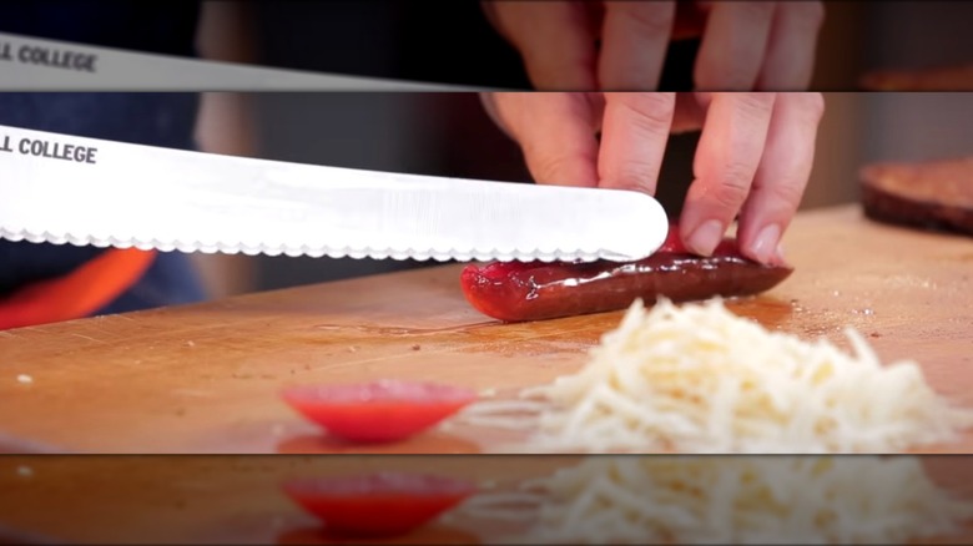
Question: Check the length of the red tomato slice near column 377, row 408.
Answer: 45 millimetres

Question: Which object lies further away from the lens, the red sausage near column 615, row 283 or the red tomato slice near column 377, row 408?
Answer: the red sausage

